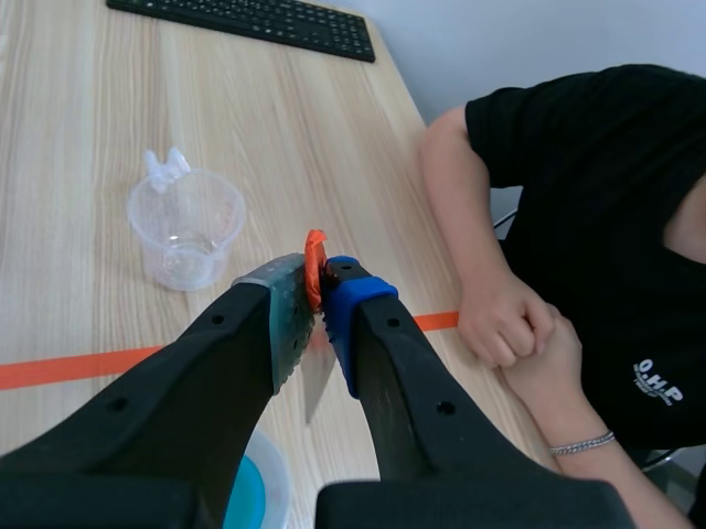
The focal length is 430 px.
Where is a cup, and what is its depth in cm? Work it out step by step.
Position in the image: (184, 209)
Endpoints: (157, 281), (202, 170)
Span in the image = sqrt((202 - 157)^2 + (281 - 170)^2) = 120 px
Real span: about 11.0 cm
Depth = focal length * real span / span in the image = 430 * 11.0 / 120 = 39.4 cm
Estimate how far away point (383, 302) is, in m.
0.099
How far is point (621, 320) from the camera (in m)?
0.467
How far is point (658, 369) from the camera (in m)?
0.443
